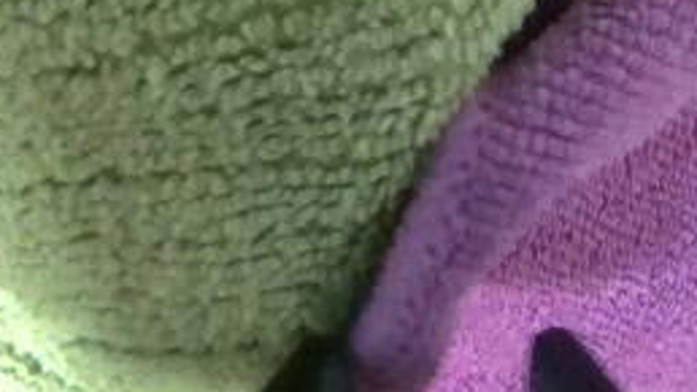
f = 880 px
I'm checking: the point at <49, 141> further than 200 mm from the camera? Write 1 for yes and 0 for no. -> 0
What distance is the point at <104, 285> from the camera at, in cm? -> about 9.6 cm
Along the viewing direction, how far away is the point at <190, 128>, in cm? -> about 8.9 cm
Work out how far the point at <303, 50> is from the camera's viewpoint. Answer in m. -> about 0.086 m
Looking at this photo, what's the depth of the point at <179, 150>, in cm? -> about 9.0 cm
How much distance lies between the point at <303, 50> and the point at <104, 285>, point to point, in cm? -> about 3.3 cm
